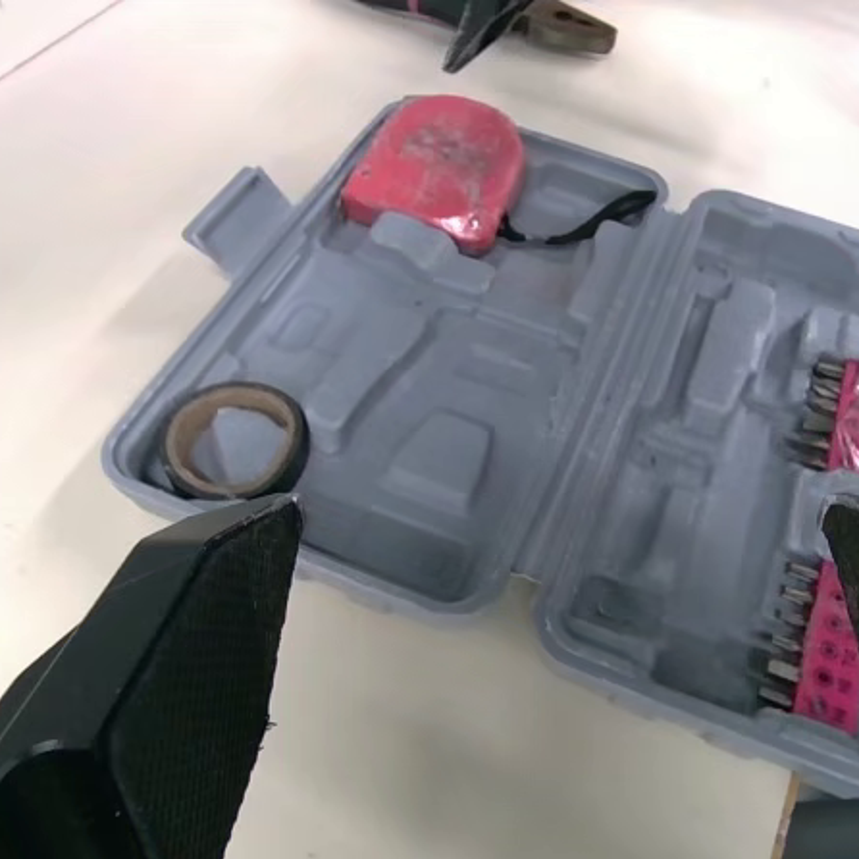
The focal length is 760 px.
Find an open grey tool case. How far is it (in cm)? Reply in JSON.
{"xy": [457, 416], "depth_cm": 23.7}
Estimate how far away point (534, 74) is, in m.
0.364
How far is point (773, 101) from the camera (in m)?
0.362
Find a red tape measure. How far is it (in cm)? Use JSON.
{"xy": [430, 172], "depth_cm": 28.3}
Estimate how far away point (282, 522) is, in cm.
9.3
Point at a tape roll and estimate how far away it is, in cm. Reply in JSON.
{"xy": [235, 436], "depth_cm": 22.7}
